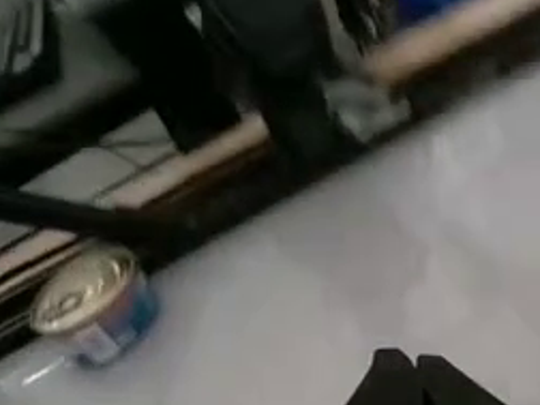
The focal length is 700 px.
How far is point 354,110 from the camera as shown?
597 mm

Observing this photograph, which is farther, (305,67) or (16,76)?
(16,76)

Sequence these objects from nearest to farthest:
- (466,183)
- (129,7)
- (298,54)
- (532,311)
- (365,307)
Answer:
(532,311)
(365,307)
(466,183)
(298,54)
(129,7)

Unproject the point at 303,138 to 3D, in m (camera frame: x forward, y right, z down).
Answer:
(0.575, 0.029, -0.052)

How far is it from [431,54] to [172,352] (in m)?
0.35

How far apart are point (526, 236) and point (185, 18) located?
548 millimetres

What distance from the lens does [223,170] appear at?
0.64m

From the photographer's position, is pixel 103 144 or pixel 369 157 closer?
pixel 369 157

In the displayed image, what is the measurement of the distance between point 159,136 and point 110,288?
0.32m

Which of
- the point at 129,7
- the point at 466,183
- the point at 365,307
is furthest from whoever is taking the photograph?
the point at 129,7

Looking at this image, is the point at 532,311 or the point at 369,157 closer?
the point at 532,311

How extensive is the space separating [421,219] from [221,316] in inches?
6.18

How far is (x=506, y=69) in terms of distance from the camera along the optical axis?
585 millimetres

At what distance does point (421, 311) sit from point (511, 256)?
2.57 inches

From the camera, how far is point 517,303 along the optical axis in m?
0.38

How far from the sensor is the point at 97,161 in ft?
2.69

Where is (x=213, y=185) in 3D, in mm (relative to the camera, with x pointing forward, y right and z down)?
(617, -48, -14)

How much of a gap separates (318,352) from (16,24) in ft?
2.65

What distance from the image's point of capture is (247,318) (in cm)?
48.0

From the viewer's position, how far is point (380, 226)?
1.617 feet

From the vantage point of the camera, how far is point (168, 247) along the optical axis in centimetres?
57.9

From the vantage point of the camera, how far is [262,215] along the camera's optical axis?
22.73 inches

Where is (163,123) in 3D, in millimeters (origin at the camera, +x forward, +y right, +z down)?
(826, -119, -89)
